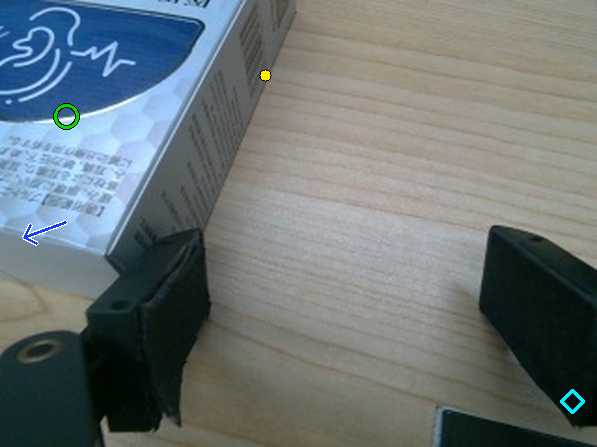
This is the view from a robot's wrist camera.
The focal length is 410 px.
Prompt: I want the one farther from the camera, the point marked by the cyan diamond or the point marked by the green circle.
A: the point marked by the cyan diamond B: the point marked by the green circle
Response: B

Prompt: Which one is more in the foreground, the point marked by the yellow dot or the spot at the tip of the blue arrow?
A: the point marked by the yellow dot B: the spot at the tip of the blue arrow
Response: B

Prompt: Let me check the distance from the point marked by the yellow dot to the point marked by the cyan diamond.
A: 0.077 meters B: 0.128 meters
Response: B

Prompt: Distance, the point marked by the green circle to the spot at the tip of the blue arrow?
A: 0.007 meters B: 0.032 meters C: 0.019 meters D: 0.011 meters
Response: B

